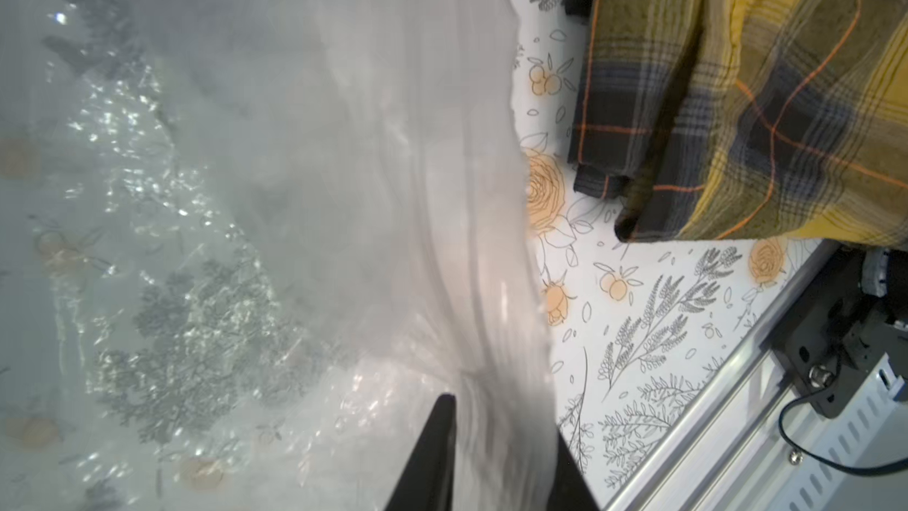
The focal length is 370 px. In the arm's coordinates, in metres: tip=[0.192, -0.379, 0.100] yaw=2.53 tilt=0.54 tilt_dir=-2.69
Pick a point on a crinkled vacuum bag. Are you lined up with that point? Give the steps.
Crinkled vacuum bag: at (243, 254)
Going straight down, the gripper lands at: (434, 317)
Gap right in the picture: about -0.079 m
Gap up in the picture: about 0.030 m
Picture right, in the arm's axes = (cos(yaw), sin(yaw)) = (cos(2.53), sin(2.53)) = (-0.819, 0.574)
Picture up, in the arm's axes = (-sin(yaw), cos(yaw)) = (-0.574, -0.819)
Move = gap right * picture right + gap up * picture up = -0.079 * (-0.819, 0.574) + 0.030 * (-0.574, -0.819) = (0.047, -0.070) m
Goal = tip + move = (0.192, -0.379) + (0.047, -0.070) = (0.239, -0.449) m
Length of the move = sqrt(0.047^2 + (-0.070)^2) = 0.084 m
Lined up (within 0.02 m)? 0.084 >= 0.02, so no
